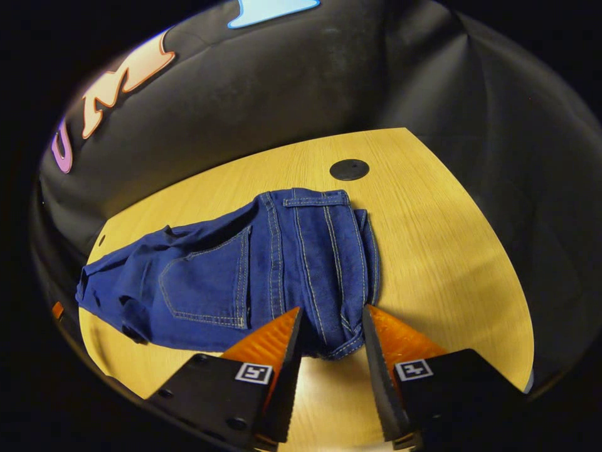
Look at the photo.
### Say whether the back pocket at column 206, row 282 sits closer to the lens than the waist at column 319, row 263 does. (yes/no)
no

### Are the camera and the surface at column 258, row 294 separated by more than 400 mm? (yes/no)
no

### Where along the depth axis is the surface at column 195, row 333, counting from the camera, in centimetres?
Around 14.8 cm.

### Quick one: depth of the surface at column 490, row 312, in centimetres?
That's 9.5 cm.

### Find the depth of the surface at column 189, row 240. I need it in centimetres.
Looks like 20.0 cm.

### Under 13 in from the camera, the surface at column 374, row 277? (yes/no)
yes

